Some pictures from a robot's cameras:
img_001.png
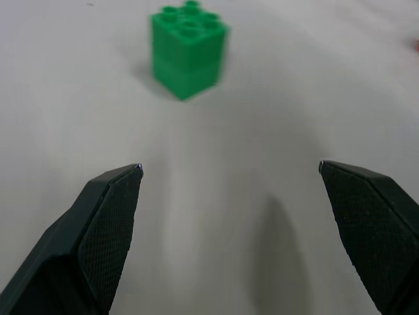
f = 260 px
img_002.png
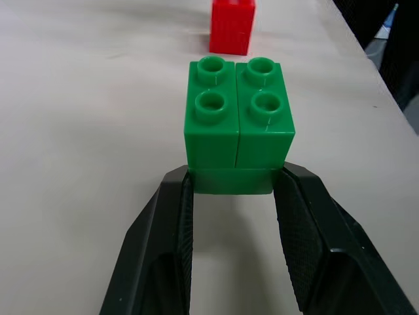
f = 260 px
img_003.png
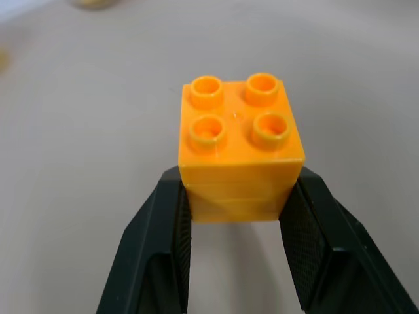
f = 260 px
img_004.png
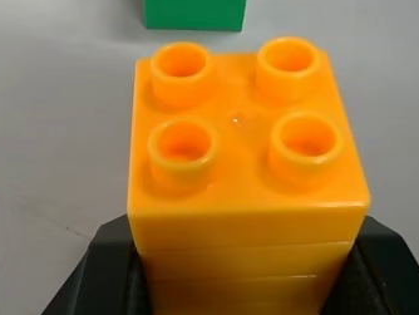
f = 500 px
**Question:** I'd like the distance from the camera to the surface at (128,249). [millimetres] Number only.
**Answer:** 76

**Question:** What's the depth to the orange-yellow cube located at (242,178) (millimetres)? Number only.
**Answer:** 70

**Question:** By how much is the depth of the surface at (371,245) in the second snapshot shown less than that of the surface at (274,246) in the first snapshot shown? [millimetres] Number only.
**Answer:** 51

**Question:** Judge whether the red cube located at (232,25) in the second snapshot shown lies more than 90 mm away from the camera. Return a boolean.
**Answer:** True

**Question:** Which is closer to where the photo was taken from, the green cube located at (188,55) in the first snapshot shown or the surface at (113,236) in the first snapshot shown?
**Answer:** surface at (113,236) in the first snapshot shown

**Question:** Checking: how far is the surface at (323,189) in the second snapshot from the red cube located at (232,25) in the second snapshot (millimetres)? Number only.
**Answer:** 155

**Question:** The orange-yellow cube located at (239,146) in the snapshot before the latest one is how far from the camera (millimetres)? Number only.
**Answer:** 68

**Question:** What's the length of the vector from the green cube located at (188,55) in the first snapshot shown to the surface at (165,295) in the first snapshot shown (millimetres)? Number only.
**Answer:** 117

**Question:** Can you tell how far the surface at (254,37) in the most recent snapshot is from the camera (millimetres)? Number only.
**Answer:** 165

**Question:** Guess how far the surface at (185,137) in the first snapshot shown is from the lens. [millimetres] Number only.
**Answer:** 150

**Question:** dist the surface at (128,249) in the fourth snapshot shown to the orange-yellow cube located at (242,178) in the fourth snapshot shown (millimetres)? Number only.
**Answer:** 21

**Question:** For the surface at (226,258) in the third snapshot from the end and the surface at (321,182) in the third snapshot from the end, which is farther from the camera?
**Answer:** surface at (226,258) in the third snapshot from the end

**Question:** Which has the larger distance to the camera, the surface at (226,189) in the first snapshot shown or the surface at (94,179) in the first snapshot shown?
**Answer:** surface at (226,189) in the first snapshot shown

